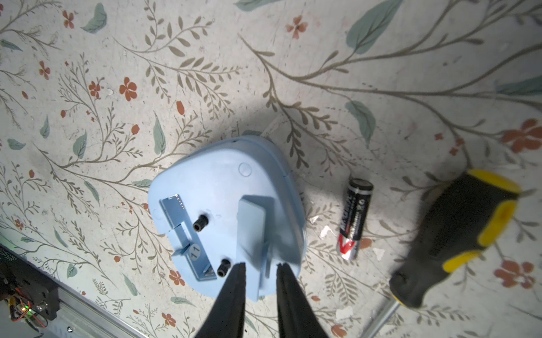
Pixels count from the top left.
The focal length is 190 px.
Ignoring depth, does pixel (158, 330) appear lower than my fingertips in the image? Yes.
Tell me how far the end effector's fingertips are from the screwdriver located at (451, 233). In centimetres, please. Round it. Around 9 cm to the screwdriver located at (451, 233).
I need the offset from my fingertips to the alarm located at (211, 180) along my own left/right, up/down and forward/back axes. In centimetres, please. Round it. I'd say 3 cm left, 3 cm up and 3 cm forward.
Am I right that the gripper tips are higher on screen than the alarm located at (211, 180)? No.
